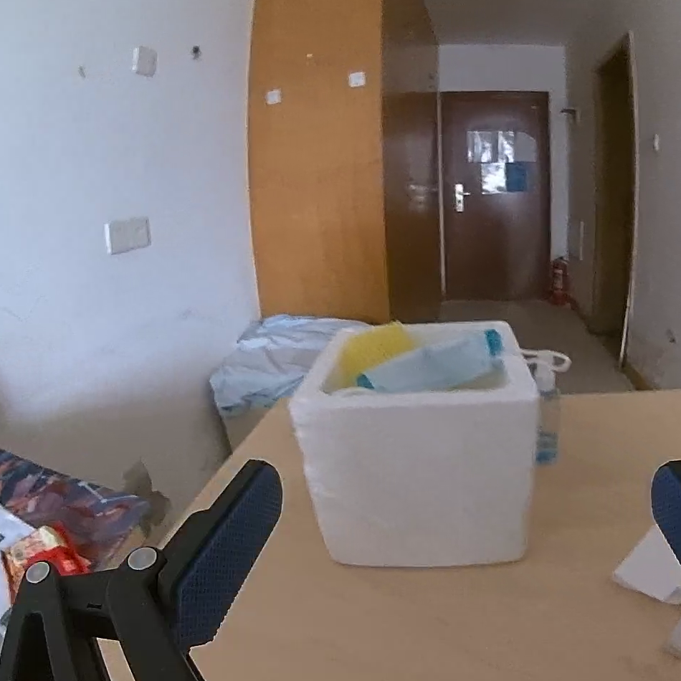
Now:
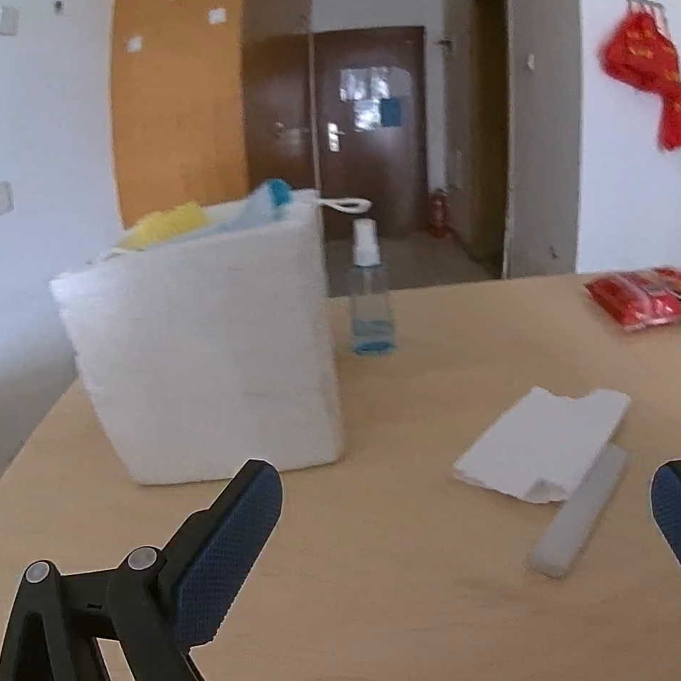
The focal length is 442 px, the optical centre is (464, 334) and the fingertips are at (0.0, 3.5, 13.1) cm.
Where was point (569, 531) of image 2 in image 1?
out of view
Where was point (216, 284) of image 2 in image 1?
[461, 435]
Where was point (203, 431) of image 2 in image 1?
[415, 534]
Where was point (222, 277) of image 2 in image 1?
[467, 431]
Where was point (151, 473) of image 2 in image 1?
[353, 557]
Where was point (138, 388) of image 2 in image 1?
[367, 499]
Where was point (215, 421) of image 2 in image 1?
[429, 527]
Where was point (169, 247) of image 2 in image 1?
[415, 396]
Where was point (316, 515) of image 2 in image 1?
[506, 603]
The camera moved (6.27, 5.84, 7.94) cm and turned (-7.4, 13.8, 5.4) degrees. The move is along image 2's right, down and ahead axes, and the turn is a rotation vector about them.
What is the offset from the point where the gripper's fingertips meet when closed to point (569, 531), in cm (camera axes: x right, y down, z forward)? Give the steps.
Same point in image 1: out of view, so can't triangulate
Depth ≈ 21.7 cm
Right of the camera ≈ 5.6 cm
Down from the camera ≈ 10.6 cm
Offset = (right, down, depth) - fingertips = (5.6, 10.6, 21.7) - (0.0, 3.5, 13.1) = (5.6, 7.1, 8.6) cm
Between the fingers? no
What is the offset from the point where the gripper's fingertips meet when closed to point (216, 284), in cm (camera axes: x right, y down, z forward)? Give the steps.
Same point in image 1: (461, 435)
Lens distortion: too large to triangulate
Depth ≈ 20.6 cm
Right of the camera ≈ -13.1 cm
Down from the camera ≈ -2.7 cm
Offset = (right, down, depth) - fingertips = (-13.1, -2.7, 20.6) - (0.0, 3.5, 13.1) = (-13.1, -6.2, 7.5) cm
Between the fingers? no
